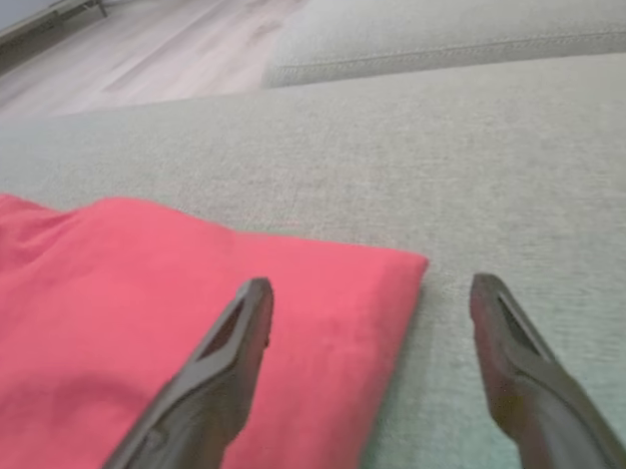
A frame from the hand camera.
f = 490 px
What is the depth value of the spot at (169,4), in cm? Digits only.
279.7
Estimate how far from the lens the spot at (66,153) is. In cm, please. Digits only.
35.1
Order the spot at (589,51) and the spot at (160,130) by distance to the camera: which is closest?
spot at (160,130)
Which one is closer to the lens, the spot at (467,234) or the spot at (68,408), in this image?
spot at (68,408)
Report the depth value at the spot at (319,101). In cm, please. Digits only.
33.1
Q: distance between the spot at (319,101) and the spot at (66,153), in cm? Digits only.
17.5
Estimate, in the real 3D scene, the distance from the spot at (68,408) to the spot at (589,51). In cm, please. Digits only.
50.9
